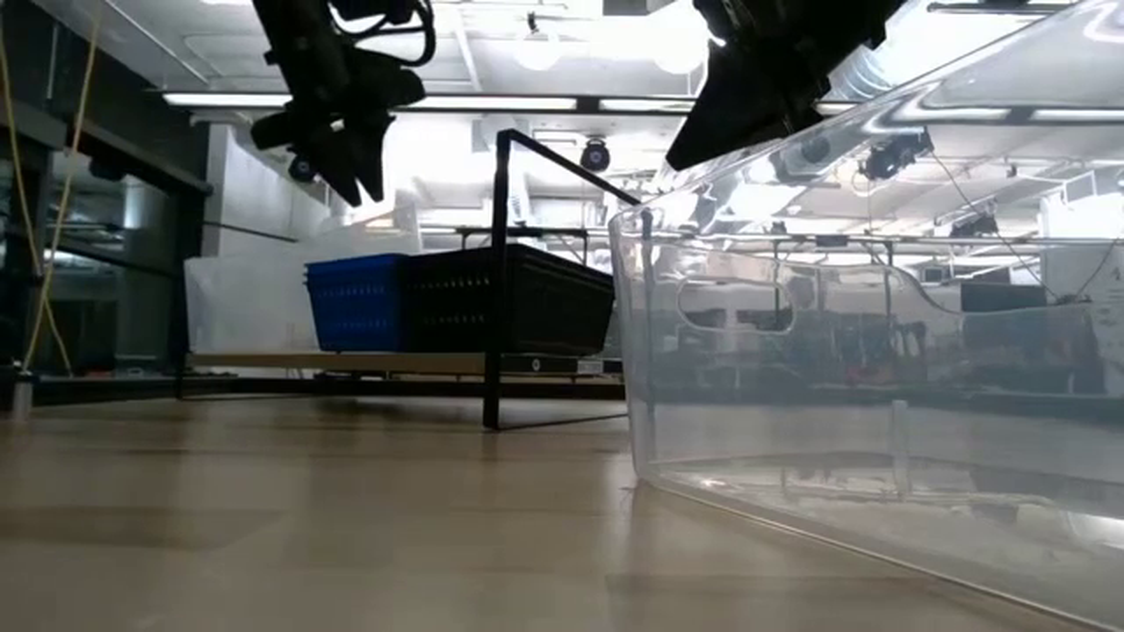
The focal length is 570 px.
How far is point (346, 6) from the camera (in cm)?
51.4
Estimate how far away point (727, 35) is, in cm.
42.1
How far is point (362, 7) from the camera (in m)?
0.509
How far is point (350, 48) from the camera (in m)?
0.515
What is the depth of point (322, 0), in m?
0.489
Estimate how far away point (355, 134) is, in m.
0.503
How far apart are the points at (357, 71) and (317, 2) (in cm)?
5.9
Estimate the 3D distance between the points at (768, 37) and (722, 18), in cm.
11.5
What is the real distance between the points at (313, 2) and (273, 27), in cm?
3.9
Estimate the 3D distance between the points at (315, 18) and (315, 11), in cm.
0.6
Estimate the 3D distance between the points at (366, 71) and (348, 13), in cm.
5.5
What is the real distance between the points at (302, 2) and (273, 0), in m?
0.023
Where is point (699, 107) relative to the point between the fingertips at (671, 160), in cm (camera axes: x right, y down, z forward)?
1.5, -3.0, -2.0
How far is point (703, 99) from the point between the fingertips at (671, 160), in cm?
4.4
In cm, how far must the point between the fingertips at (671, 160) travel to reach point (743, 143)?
4.9
